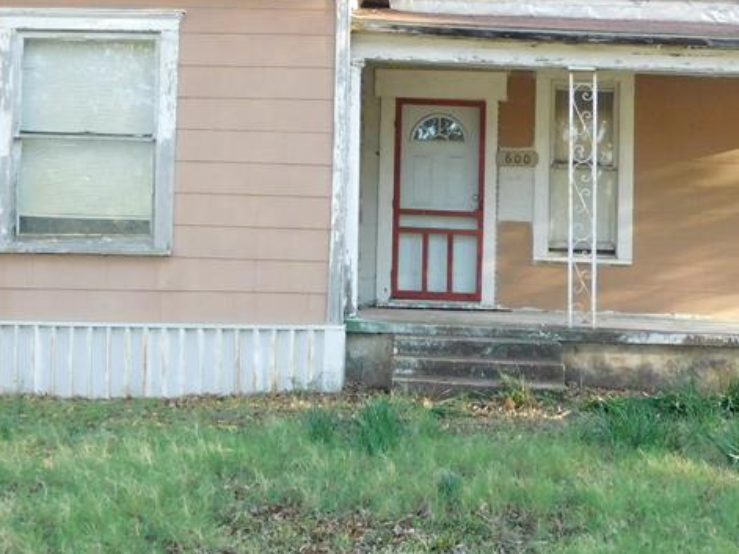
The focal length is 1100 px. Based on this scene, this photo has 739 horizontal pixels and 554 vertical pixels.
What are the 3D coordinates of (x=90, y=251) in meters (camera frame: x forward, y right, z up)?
(9.43, -2.34, 0.23)

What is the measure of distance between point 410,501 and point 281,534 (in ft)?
2.43

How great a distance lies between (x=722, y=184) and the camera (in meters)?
11.2

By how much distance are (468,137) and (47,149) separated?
13.8 feet

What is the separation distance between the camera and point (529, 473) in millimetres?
6307

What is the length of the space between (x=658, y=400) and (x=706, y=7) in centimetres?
495

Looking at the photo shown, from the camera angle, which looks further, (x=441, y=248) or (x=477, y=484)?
(x=441, y=248)

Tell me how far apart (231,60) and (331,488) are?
4582 millimetres

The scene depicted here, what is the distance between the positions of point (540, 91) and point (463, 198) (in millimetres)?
1366

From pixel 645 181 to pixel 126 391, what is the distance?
5.54m

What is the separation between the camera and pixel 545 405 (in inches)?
342

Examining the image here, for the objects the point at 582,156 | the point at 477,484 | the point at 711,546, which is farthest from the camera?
the point at 582,156

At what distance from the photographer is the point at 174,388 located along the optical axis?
9.45 meters

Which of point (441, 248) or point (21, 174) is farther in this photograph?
point (441, 248)

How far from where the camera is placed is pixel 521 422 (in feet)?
26.3

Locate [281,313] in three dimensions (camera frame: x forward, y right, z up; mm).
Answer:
(9437, -735, -294)

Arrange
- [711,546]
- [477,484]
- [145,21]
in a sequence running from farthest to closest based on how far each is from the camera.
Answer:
1. [145,21]
2. [477,484]
3. [711,546]

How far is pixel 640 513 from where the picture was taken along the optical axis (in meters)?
5.59

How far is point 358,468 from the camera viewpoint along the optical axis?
6.38m

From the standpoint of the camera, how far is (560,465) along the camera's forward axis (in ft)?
21.0

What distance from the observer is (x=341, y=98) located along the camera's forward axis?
9.31 m

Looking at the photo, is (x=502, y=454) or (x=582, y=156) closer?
(x=502, y=454)

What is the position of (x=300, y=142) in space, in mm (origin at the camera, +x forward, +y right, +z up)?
(9334, -581, 1154)
